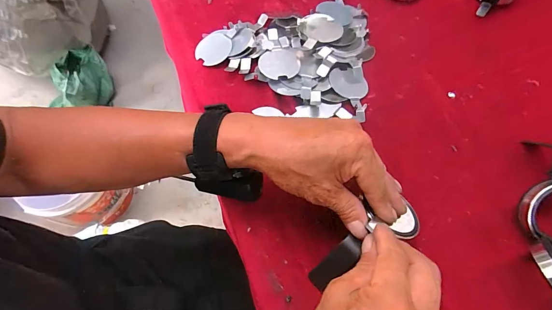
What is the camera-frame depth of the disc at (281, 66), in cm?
42.2
